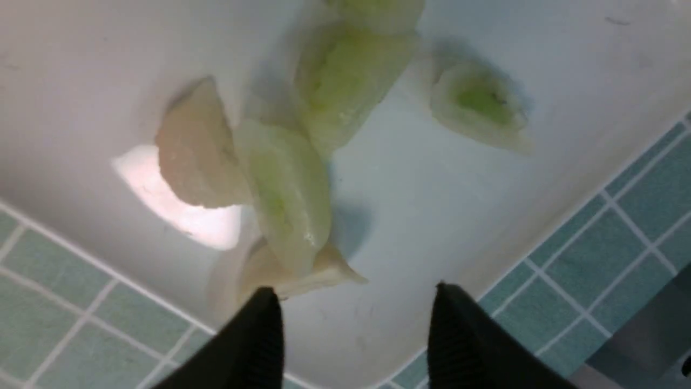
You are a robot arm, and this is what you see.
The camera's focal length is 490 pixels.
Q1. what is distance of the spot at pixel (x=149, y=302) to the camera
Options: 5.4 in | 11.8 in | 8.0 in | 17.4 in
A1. 8.0 in

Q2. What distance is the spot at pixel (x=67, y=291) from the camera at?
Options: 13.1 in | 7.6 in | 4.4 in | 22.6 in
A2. 7.6 in

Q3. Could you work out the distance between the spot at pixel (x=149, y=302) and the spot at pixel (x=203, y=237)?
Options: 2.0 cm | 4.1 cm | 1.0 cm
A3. 4.1 cm

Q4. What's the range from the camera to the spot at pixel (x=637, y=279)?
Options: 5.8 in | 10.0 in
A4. 10.0 in

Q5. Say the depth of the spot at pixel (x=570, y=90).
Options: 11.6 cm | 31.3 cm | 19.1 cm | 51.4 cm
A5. 19.1 cm

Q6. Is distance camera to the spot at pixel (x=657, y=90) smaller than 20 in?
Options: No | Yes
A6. Yes

